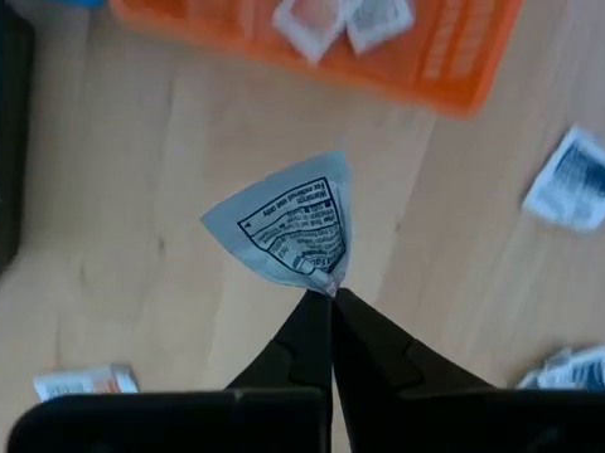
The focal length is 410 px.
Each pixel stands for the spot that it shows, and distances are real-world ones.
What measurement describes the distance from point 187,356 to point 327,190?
19.8 centimetres

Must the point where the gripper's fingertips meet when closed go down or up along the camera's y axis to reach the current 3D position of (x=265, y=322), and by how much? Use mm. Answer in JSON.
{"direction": "down", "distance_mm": 39}

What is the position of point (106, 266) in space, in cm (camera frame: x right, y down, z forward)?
(-11.5, 2.3, 23.3)

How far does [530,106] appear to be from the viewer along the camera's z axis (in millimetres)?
226

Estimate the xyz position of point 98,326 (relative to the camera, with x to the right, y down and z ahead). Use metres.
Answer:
(-0.124, 0.061, 0.243)

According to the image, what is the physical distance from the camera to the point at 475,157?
231 millimetres

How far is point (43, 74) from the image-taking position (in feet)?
0.667

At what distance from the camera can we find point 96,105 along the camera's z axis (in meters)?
0.209

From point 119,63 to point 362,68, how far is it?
0.406 ft

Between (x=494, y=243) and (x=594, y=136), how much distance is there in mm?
79

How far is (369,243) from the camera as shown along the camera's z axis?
0.790 feet

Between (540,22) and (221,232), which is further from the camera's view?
(540,22)

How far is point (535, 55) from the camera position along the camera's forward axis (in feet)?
0.718

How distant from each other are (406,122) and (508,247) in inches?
3.92

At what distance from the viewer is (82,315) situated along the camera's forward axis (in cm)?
24.0

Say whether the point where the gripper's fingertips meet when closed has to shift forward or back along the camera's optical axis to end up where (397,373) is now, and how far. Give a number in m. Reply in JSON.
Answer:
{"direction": "back", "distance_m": 0.047}

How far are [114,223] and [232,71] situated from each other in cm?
10.7

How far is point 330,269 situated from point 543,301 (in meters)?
0.219

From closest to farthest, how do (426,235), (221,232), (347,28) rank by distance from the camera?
(221,232)
(347,28)
(426,235)

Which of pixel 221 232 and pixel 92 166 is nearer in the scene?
pixel 221 232

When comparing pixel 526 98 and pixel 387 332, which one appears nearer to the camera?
pixel 387 332

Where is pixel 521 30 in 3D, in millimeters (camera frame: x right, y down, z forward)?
(113, -102, 215)

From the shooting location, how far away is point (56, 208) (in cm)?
22.2

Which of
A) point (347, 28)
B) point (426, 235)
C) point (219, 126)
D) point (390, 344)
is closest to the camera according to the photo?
point (390, 344)

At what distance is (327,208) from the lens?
0.096m

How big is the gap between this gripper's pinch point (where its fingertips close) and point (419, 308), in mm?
163

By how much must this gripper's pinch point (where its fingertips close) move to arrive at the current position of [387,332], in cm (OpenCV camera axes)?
(1.0, 0.0, -3.2)
